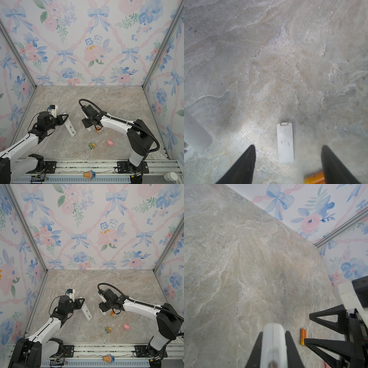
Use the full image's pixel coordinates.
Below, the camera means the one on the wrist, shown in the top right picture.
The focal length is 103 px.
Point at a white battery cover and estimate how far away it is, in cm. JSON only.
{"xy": [285, 143], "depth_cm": 16.3}
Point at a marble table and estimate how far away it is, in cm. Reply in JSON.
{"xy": [308, 55], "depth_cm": 17.8}
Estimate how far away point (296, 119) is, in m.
0.17
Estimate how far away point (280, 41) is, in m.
0.18
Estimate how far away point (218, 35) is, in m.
0.19
